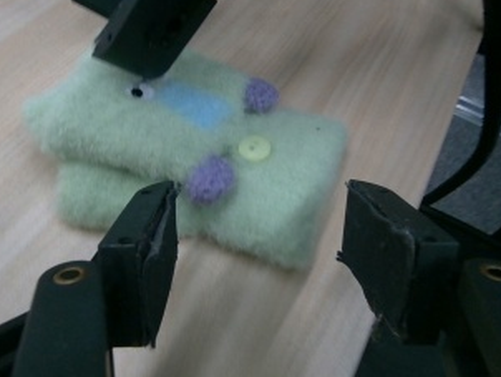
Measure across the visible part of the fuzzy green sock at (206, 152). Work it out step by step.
Physical size ≈ 11.0 cm
Edge pixels: (26, 118), (336, 178)
Size in pixels = √((336 − 26)² + (178 − 118)²) = 316 px
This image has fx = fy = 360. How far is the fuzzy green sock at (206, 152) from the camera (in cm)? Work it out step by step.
Depth = focal length × physical size ÷ size in pixels = 360 × 11.0 ÷ 316 = 12.5 cm
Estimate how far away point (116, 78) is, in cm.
13.0
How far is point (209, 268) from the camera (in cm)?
12.1
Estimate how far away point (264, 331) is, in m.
0.11
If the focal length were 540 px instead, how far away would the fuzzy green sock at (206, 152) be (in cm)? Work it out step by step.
Depth = focal length × physical size ÷ size in pixels = 540 × 11.0 ÷ 316 = 18.8 cm
